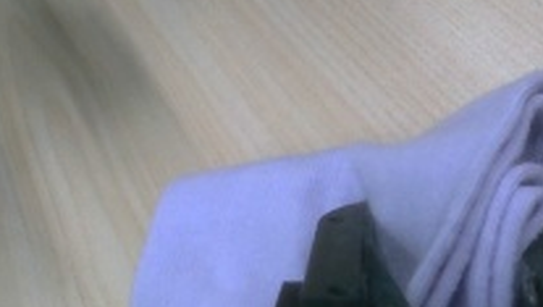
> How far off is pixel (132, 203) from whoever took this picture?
Pixel (132, 203) appears at a camera distance of 169 mm.
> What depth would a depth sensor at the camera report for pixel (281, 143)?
In camera coordinates, pixel (281, 143) has a depth of 150 mm.
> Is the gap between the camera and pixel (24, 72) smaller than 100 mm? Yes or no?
No.
